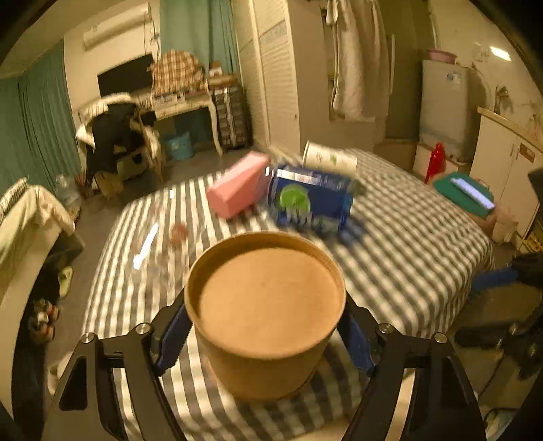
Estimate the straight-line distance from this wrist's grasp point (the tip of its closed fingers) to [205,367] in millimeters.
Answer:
88

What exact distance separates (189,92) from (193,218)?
2104 millimetres

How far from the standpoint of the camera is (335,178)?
217 mm

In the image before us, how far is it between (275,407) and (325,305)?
0.330 ft

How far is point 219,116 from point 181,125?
55.7 cm

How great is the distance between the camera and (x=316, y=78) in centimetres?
90.6

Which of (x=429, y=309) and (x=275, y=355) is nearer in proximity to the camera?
(x=275, y=355)

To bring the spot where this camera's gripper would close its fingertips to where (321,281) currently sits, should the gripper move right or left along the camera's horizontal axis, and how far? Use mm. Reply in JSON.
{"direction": "right", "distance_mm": 28}

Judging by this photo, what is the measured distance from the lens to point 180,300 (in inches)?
3.59

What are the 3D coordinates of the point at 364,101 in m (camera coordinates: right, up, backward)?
(0.631, 0.813, -1.004)

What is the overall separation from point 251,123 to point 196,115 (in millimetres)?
653

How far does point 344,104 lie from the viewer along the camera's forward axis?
40.12 inches

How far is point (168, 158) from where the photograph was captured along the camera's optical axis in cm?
224.5

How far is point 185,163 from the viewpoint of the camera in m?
2.106

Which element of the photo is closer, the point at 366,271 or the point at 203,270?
the point at 203,270

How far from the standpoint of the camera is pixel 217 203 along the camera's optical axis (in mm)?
275

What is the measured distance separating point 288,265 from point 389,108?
67.35 inches

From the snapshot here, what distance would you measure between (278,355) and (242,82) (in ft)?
8.777

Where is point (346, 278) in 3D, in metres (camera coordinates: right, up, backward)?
(0.081, -0.045, -0.190)

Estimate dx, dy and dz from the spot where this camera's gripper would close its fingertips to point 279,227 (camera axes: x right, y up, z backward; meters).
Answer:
(0.020, 0.041, -0.131)

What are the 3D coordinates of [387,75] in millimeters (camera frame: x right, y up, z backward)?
(837, 1067, -925)

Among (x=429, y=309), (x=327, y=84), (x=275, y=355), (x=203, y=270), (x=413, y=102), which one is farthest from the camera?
(x=413, y=102)

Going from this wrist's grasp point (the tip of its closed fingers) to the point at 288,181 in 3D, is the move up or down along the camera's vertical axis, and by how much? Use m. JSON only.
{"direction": "up", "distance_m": 0.091}

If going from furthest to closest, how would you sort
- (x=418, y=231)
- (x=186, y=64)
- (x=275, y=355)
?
1. (x=186, y=64)
2. (x=418, y=231)
3. (x=275, y=355)

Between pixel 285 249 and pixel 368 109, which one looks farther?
pixel 368 109

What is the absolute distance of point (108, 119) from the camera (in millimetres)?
946

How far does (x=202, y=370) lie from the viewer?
0.446 feet
